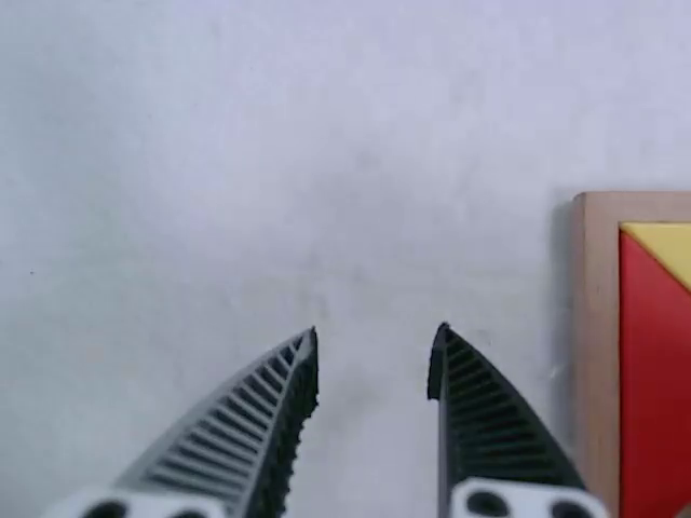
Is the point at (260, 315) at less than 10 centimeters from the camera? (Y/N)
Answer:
N
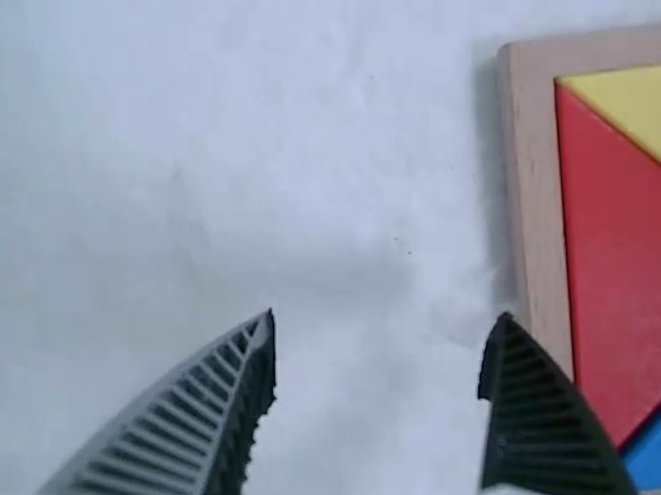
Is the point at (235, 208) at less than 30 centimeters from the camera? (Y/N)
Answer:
Y
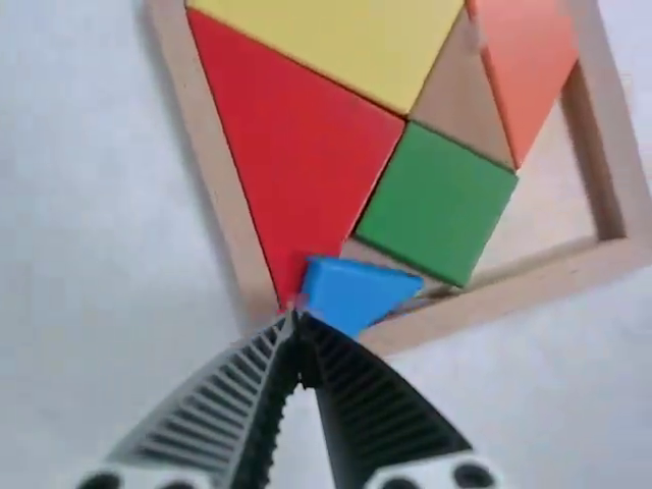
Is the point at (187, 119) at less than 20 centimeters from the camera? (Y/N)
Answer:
Y
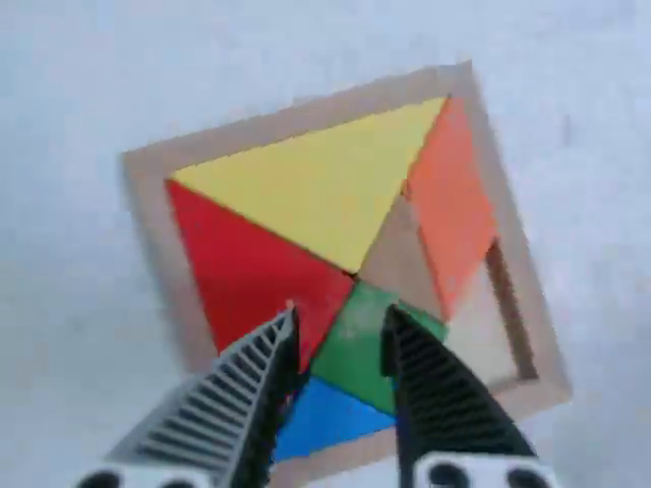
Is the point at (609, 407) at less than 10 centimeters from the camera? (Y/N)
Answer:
N
